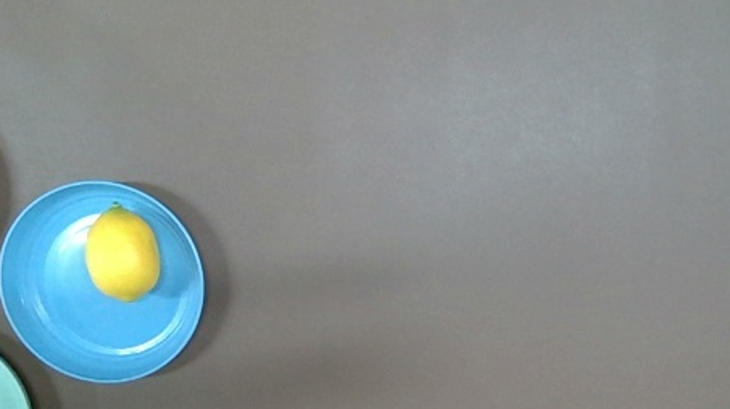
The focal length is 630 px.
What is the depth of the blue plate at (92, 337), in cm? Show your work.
True size: about 19.6 cm
Edges: (101, 181), (101, 382)
Size in pixels = 382 - 181 = 201 px
Distance from the camera = focal length * true size / size in pixels = 630 * 19.6 / 201 = 61.4 cm
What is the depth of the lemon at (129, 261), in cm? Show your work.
True size: about 7.7 cm
Edges: (92, 225), (154, 286)
Size in pixels = sqrt((154 - 92)^2 + (286 - 225)^2) = 87 px
Distance from the camera = focal length * true size / size in pixels = 630 * 7.7 / 87 = 55.8 cm
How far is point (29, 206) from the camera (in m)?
0.589
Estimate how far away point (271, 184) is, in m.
0.615
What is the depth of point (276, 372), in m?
0.636
